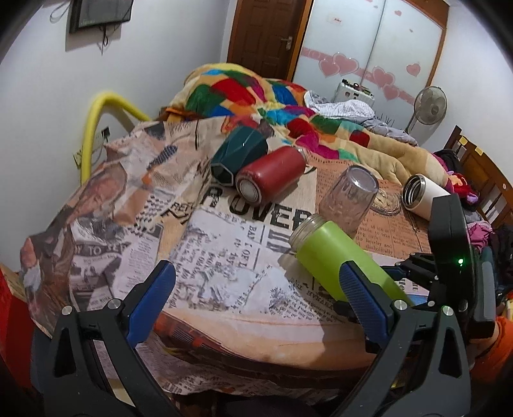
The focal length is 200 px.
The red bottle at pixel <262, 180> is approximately 5.6 cm in width.
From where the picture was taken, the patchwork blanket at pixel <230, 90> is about 61.2 cm away.
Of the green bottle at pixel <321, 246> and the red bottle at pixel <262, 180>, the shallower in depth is the green bottle.
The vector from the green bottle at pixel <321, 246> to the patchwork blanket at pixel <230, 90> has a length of 64.0 cm.
